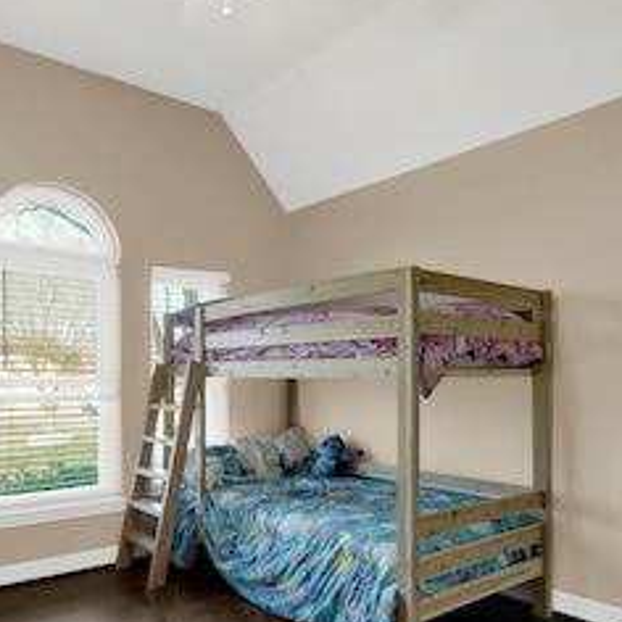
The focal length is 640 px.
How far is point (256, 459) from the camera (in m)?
4.387
